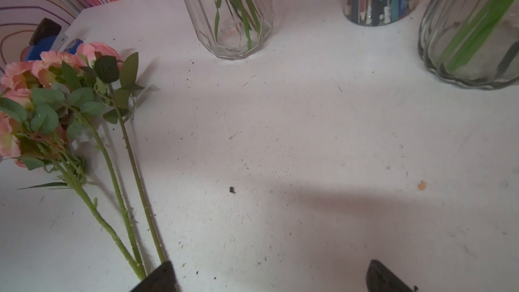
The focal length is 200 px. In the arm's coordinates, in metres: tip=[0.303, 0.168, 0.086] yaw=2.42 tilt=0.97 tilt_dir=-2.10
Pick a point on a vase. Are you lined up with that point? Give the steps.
Vase: at (491, 42)
Going straight down, the gripper lands at: (298, 271)
Gap right in the picture ≈ 0.157 m
Gap up in the picture ≈ 0.139 m
Picture right, in the arm's axes = (cos(yaw), sin(yaw)) = (cos(2.42), sin(2.42)) = (-0.751, 0.661)
Picture up, in the arm's axes = (-sin(yaw), cos(yaw)) = (-0.661, -0.751)
Move = gap right × picture right + gap up × picture up = 0.157 × (-0.751, 0.661) + 0.139 × (-0.661, -0.751) = (-0.210, -0.001) m
Goal = tip + move = (0.303, 0.168) + (-0.210, -0.001) = (0.093, 0.167) m
Distance to move = √((-0.210)² + (-0.001)²) = 0.210 m
Lined up (within 0.02 m)? 0.210 ≥ 0.02, so no
